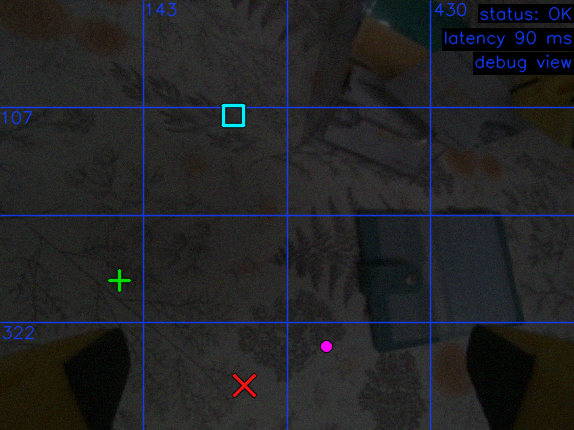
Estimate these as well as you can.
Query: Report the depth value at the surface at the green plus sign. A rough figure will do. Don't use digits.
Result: Two hundred millimetres
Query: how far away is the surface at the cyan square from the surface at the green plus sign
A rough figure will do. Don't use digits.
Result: One hundred thirty-six millimetres
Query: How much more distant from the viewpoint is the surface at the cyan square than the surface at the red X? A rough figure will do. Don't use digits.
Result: Forty-four millimetres
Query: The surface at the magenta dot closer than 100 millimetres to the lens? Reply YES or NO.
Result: NO
